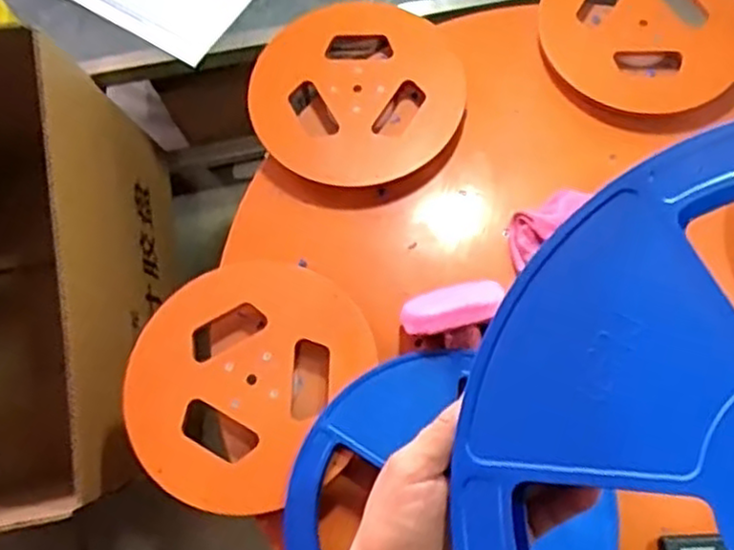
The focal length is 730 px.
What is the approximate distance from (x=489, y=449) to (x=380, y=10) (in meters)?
0.764

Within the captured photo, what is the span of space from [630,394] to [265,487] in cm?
54.1

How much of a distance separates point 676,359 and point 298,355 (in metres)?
0.555

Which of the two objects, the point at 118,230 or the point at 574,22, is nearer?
the point at 574,22

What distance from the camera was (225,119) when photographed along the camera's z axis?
4.466 ft

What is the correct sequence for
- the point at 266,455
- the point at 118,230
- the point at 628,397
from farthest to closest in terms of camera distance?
1. the point at 118,230
2. the point at 266,455
3. the point at 628,397

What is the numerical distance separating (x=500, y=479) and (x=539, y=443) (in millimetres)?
25

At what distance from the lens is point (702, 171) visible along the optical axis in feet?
1.057

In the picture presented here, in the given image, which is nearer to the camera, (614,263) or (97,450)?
(614,263)

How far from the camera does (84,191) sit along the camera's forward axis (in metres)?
0.923

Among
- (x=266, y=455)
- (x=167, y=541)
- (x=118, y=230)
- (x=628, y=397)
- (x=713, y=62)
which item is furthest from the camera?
(x=167, y=541)

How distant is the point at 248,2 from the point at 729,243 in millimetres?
746

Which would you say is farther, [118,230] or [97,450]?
[118,230]

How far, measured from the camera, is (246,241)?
2.889 ft

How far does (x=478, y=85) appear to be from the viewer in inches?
36.09

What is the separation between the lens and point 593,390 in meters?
0.326

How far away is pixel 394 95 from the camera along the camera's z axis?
919 mm

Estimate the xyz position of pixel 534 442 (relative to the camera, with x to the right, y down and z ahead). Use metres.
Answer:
(0.077, 0.077, 0.332)

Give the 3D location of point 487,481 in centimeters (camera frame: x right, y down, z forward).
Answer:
(5.7, 9.7, 33.9)

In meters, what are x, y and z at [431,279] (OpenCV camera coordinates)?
(0.077, 0.005, 0.861)

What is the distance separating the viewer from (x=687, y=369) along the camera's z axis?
1.013 ft

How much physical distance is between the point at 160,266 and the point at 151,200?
109 millimetres

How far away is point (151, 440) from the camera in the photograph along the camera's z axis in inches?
30.68
